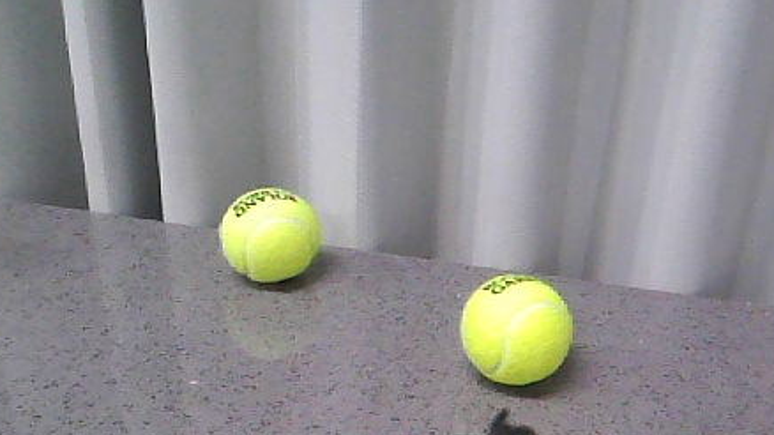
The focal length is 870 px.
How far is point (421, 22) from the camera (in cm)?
63.0
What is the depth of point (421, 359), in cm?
55.3
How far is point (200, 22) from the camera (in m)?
0.64
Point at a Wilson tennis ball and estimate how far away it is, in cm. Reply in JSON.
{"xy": [267, 230], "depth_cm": 58.8}
